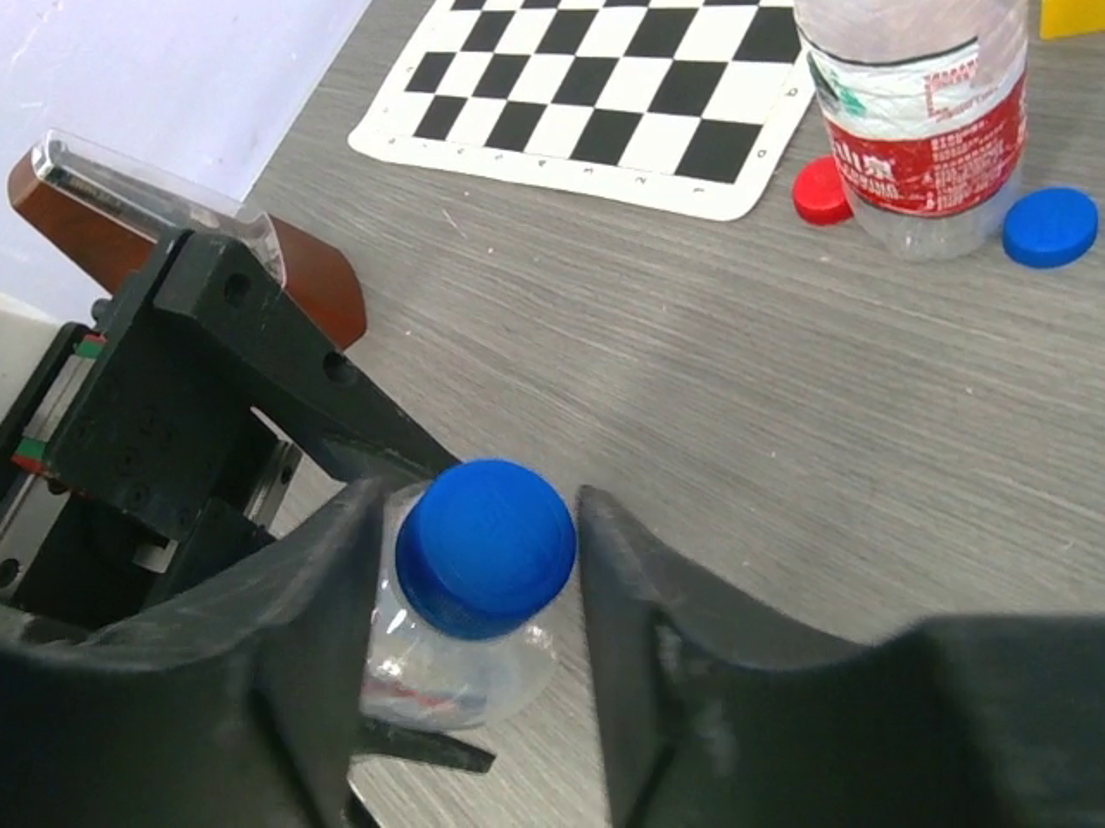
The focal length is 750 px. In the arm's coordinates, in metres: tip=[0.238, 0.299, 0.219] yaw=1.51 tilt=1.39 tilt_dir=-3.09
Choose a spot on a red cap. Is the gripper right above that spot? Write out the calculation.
Red cap: pixel (819, 199)
Where the gripper would land: (475, 500)
Error right in the image ~ 0.066 m
Error up in the image ~ 0.192 m
Image right, in the arm's axes = (cos(yaw), sin(yaw)) = (cos(1.51), sin(1.51)) = (0.061, 0.998)
Image up, in the arm's axes = (-sin(yaw), cos(yaw)) = (-0.998, 0.061)
Move = error right * image right + error up * image up = 0.066 * (0.061, 0.998) + 0.192 * (-0.998, 0.061) = (-0.188, 0.078) m
Target = tip + move = (0.238, 0.299) + (-0.188, 0.078) = (0.050, 0.377) m
Length of the move = sqrt((-0.188)**2 + 0.078**2) = 0.204 m
Lined up (within 0.02 m)? 0.204 >= 0.02, so no
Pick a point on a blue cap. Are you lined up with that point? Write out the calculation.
Blue cap: pixel (489, 544)
Where the gripper would land: (475, 500)
Error right in the image ~ 0.011 m
Error up in the image ~ -0.013 m
Image right, in the arm's axes = (cos(yaw), sin(yaw)) = (cos(1.51), sin(1.51)) = (0.061, 0.998)
Image up, in the arm's axes = (-sin(yaw), cos(yaw)) = (-0.998, 0.061)
Move = error right * image right + error up * image up = 0.011 * (0.061, 0.998) + (-0.013) * (-0.998, 0.061) = (0.014, 0.010) m
Target = tip + move = (0.238, 0.299) + (0.014, 0.010) = (0.252, 0.309) m
Length of the move = sqrt(0.014**2 + 0.010**2) = 0.017 m
Lined up (within 0.02 m)? 0.017 < 0.02, so yes
